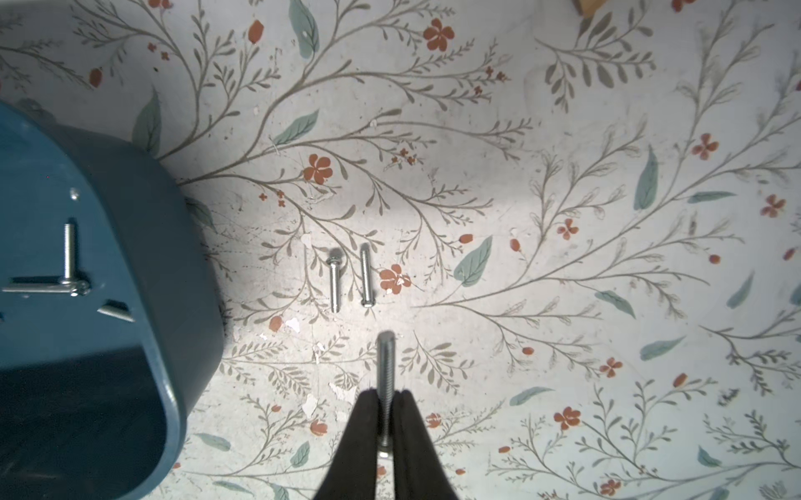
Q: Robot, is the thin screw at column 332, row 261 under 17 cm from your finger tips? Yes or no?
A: yes
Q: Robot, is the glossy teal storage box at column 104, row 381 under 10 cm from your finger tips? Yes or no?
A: no
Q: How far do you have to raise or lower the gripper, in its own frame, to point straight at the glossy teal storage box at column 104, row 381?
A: down by 6.7 cm
